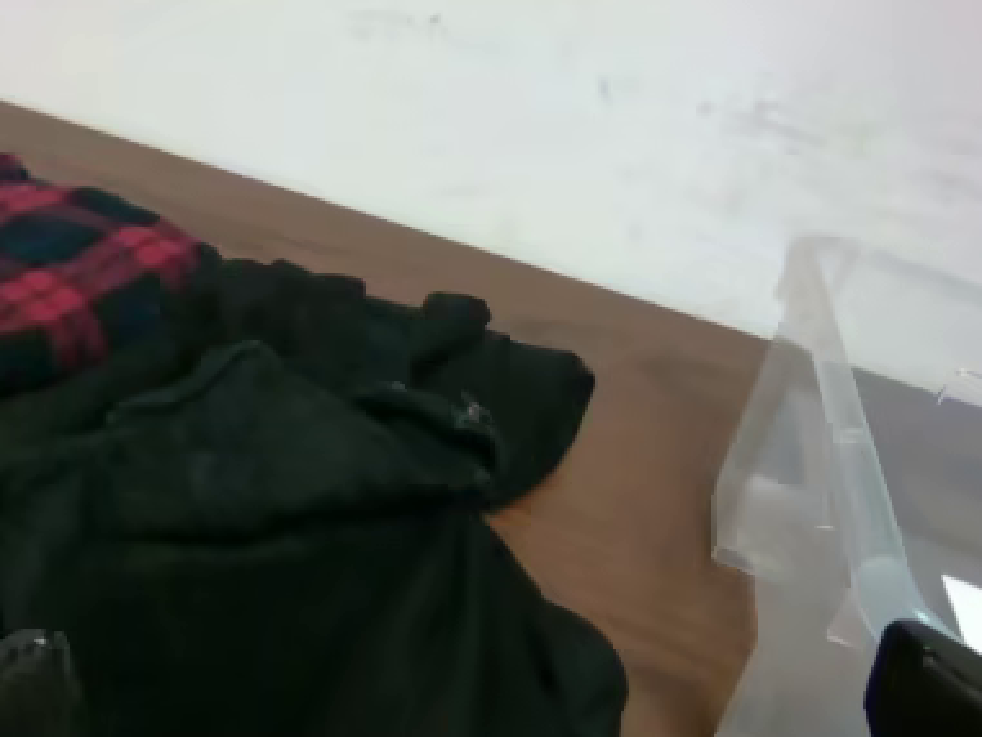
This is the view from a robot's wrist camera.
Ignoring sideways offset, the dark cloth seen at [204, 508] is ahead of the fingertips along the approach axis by 14.2 centimeters.
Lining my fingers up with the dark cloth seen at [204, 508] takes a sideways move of 7.6 centimeters to the left.
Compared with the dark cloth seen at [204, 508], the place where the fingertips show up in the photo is lower.
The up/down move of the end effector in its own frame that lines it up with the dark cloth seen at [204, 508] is 7.8 centimeters down.
